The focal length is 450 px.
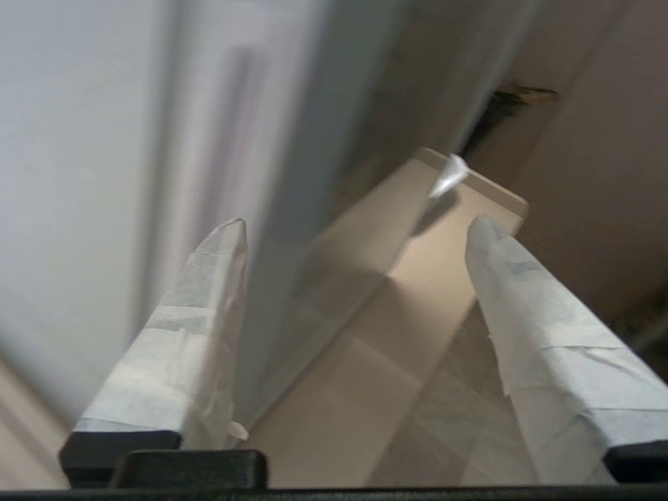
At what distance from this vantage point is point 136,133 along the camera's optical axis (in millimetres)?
153

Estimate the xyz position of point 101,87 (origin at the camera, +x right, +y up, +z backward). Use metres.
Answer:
(-0.079, 0.055, -0.153)

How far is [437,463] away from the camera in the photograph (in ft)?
4.82

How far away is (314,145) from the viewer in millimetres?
153

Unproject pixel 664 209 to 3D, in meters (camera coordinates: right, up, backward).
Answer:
(1.229, 0.154, -1.736)

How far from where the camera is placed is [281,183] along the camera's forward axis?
0.15 m

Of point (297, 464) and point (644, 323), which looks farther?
point (644, 323)

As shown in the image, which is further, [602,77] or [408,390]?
[602,77]

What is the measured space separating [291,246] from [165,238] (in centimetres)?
4.9

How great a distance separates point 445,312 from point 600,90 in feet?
4.99

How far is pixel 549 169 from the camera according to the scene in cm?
187.6

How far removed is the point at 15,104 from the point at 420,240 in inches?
23.50

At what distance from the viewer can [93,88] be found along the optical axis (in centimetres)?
15.5

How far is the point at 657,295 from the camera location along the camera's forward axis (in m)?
1.79

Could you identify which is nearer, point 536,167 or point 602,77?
point 602,77

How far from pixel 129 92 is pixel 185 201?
0.04 meters

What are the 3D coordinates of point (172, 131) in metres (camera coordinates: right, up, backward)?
(-0.052, 0.038, -0.145)

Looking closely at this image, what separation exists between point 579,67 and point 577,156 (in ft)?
1.08

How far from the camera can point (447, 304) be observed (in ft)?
2.00

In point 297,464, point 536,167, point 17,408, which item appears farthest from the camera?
point 536,167

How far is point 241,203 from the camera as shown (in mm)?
150

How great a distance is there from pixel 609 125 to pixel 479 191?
3.681 feet

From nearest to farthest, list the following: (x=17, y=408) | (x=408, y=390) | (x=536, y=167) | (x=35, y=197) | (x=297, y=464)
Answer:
(x=35, y=197)
(x=17, y=408)
(x=297, y=464)
(x=408, y=390)
(x=536, y=167)
